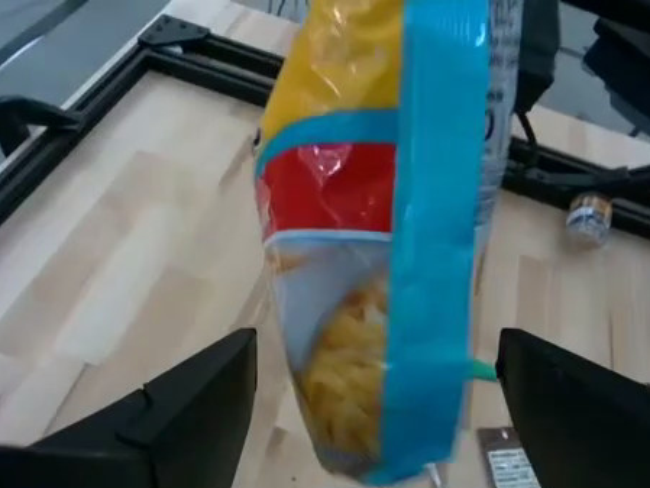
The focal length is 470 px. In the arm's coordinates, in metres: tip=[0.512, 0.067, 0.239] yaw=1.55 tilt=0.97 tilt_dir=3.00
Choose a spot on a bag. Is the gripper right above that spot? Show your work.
Bag: at (377, 248)
Going straight down, the gripper lands at: (381, 346)
Gap right in the picture ~ -0.011 m
Gap up in the picture ~ -0.001 m
Picture right, in the arm's axes = (cos(yaw), sin(yaw)) = (cos(1.55), sin(1.55)) = (0.021, 1.000)
Picture up, in the arm's axes = (-sin(yaw), cos(yaw)) = (-1.000, 0.021)
Move = gap right * picture right + gap up * picture up = -0.011 * (0.021, 1.000) + (-0.001) * (-1.000, 0.021) = (0.001, -0.011) m
Goal = tip + move = (0.512, 0.067) + (0.001, -0.011) = (0.513, 0.056) m
Length of the move = sqrt(0.001**2 + (-0.011)**2) = 0.011 m
Lined up (within 0.02 m)? 0.011 < 0.02, so yes
